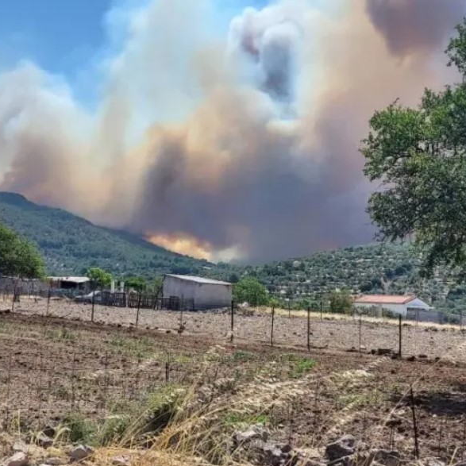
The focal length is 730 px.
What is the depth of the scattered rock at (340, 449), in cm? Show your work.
Endpoints: (324, 453), (355, 442)
Actual span ≈ 35.1 cm
Span in the image = √((355 - 324)² + (453 - 442)²) = 33 px
Distance from the camera = focal length × actual span / span in the image = 730 × 35.1 / 33 = 776.5 cm
